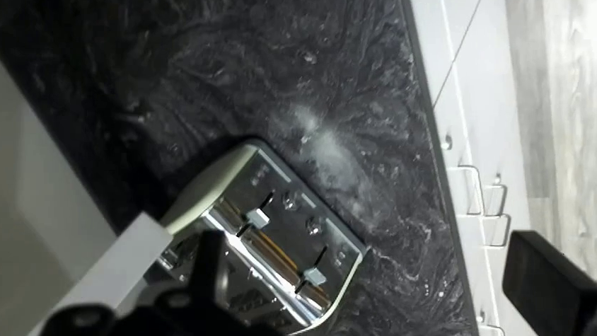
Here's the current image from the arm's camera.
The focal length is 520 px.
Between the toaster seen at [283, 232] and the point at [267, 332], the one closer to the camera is the point at [267, 332].
